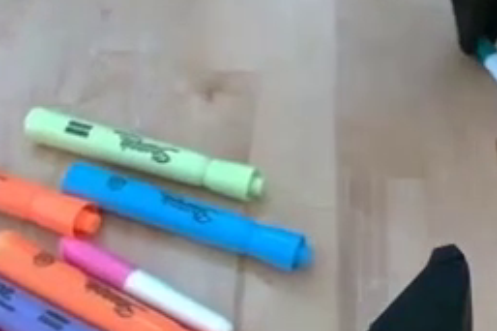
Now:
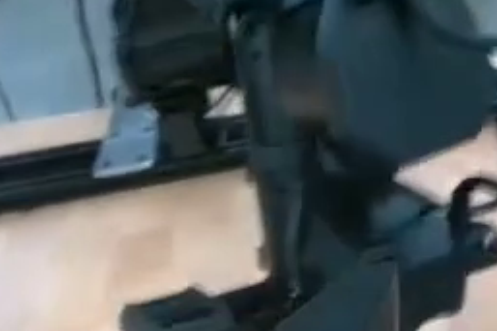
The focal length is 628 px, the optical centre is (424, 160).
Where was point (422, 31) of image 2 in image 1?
moved
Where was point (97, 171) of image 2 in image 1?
out of view
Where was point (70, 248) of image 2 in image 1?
out of view
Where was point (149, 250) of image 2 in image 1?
out of view
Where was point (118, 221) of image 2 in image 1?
out of view
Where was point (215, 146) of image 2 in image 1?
out of view
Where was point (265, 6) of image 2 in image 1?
moved
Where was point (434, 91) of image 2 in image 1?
moved
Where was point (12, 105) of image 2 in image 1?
out of view
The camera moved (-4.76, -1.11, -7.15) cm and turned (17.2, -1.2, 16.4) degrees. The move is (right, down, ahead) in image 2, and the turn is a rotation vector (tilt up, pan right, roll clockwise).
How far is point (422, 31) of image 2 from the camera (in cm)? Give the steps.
Match in image 1: it moved, so can't triangulate
Estimated depth ≈ 20.5 cm
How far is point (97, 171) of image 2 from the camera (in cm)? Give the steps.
Match in image 1: out of view, so can't triangulate
Estimated depth ≈ 56.1 cm
